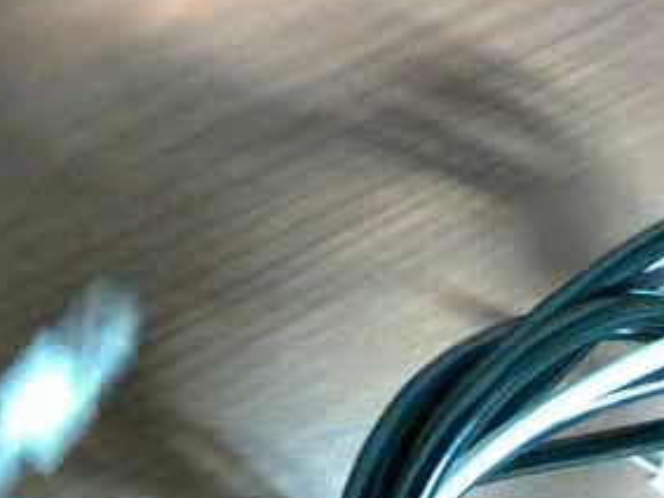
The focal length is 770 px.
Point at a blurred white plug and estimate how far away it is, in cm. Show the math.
Location: (71, 367)
Opposite edges: (5, 452), (131, 294)
Size in pixels = sqrt((131 - 5)^2 + (452 - 294)^2) = 202 px
Physical size: about 3.5 cm
Distance from the camera = focal length * physical size / size in pixels = 770 * 3.5 / 202 = 13.3 cm
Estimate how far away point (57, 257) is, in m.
0.14
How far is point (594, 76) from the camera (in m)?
0.18
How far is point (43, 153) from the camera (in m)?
0.14
